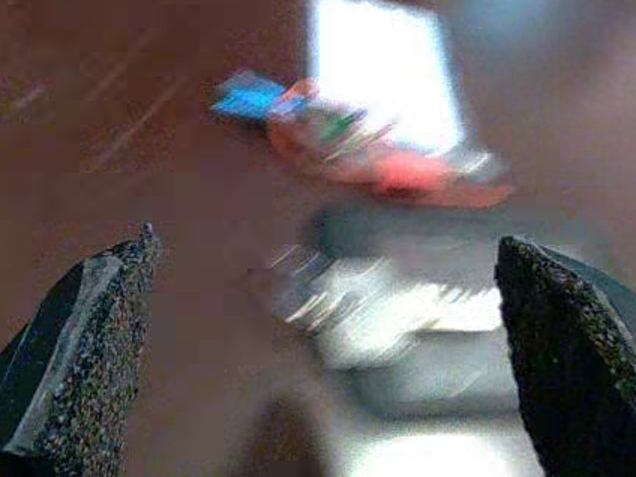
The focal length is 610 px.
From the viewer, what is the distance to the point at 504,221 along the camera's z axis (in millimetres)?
208

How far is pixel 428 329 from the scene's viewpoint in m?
0.168

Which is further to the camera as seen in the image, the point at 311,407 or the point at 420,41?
the point at 420,41

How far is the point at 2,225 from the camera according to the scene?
15.3 cm

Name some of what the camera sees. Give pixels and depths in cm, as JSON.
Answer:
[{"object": "keys", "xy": [369, 135], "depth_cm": 21.0}]

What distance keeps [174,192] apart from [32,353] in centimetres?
10.8

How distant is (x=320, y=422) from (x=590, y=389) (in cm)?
7.5

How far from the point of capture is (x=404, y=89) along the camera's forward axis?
23.6cm

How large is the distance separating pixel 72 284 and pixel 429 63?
205 mm

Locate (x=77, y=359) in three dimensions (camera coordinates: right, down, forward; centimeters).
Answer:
(-2.9, 1.4, 7.2)

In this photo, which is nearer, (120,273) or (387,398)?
(120,273)

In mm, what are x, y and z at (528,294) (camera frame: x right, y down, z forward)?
(34, 9, 101)

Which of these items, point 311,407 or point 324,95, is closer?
point 311,407

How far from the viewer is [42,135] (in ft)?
0.587

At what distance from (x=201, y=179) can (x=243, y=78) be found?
5.3 centimetres

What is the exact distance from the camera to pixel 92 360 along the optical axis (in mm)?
76

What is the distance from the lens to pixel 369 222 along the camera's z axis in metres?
0.189

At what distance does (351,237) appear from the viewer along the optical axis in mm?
182
